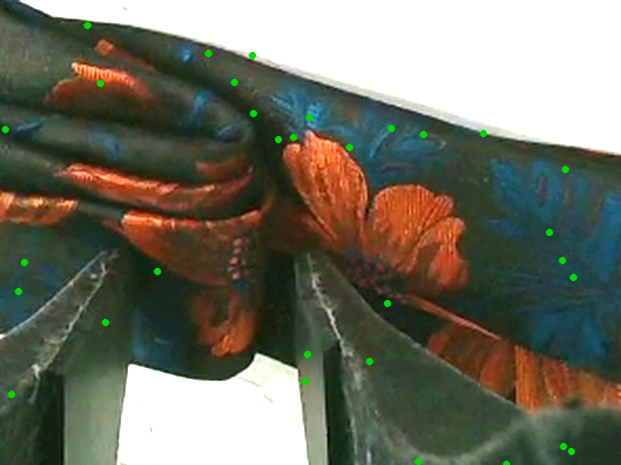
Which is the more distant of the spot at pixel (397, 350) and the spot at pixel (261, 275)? The spot at pixel (261, 275), it's more distant.
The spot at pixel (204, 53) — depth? The depth is 14.3 cm.
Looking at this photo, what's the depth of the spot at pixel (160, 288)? Depth: 14.0 cm.
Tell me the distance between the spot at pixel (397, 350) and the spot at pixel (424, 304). I get 3.6 cm.
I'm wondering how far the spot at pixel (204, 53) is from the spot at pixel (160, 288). Best guess: 4.2 cm.
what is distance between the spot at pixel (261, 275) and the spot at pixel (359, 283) Around 1.7 cm.
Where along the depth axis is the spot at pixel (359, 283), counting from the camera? The spot at pixel (359, 283) sits about 13.9 cm away.
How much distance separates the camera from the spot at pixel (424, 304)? Looks like 13.4 cm.
